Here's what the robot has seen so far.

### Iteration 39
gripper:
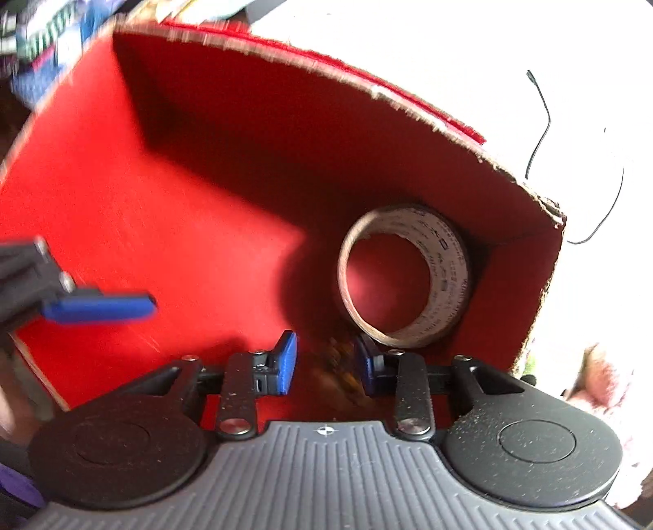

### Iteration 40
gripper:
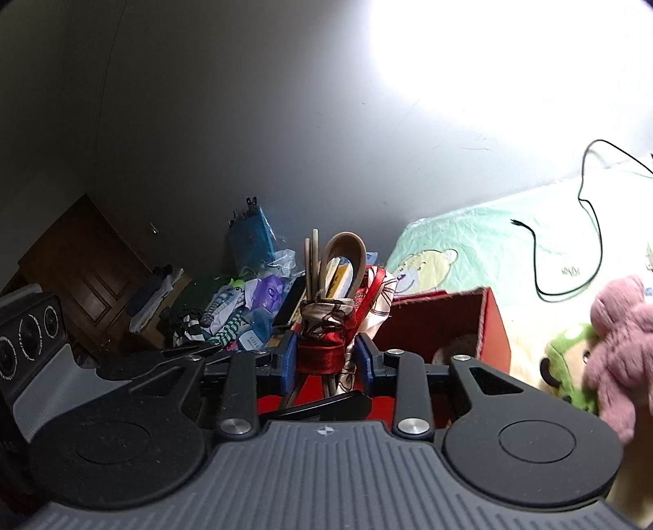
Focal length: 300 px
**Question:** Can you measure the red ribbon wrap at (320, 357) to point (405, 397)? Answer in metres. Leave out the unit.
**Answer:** 0.063

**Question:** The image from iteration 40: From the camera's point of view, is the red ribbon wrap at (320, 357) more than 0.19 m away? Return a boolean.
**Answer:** false

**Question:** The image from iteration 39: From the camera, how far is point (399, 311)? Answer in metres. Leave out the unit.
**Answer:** 0.179

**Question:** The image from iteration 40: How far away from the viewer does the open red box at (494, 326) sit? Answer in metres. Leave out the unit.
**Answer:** 0.264

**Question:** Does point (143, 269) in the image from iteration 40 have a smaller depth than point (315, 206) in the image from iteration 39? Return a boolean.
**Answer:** false

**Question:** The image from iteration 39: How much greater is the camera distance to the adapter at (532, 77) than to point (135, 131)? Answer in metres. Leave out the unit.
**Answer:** 0.077

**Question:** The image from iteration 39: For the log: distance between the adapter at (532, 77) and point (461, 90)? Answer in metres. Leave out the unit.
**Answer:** 0.133

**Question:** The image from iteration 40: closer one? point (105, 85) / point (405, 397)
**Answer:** point (405, 397)

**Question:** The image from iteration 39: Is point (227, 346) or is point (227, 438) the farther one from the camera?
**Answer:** point (227, 346)

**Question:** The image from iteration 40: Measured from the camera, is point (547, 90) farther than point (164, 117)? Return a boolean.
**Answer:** false

